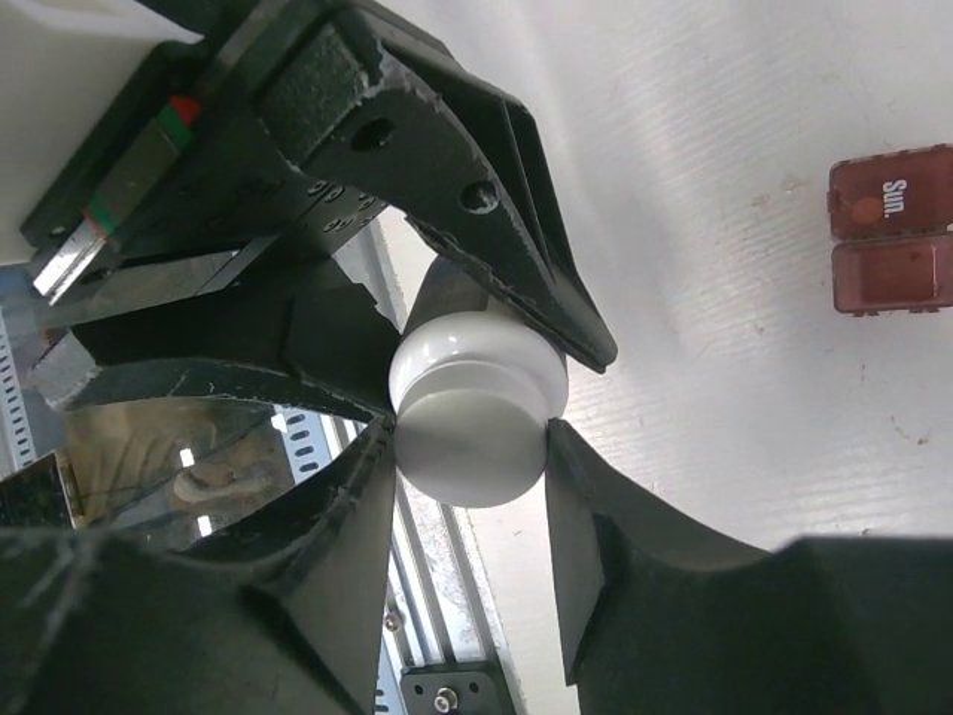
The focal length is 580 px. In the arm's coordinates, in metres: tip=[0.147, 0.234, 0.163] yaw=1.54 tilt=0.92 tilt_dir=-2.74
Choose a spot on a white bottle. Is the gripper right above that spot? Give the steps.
White bottle: pixel (478, 380)
Where the gripper would land: (473, 430)
Error right in the image ≈ 0.007 m
Error up in the image ≈ 0.014 m
Image right, in the arm's axes = (cos(yaw), sin(yaw)) = (cos(1.54), sin(1.54)) = (0.031, 1.000)
Image up, in the arm's axes = (-sin(yaw), cos(yaw)) = (-1.000, 0.031)
Move = error right * image right + error up * image up = 0.007 * (0.031, 1.000) + 0.014 * (-1.000, 0.031) = (-0.014, 0.007) m
Target = tip + move = (0.147, 0.234) + (-0.014, 0.007) = (0.133, 0.241) m
Length of the move = sqrt((-0.014)^2 + 0.007^2) = 0.016 m
Lined up (within 0.02 m)? 0.016 < 0.02, so yes
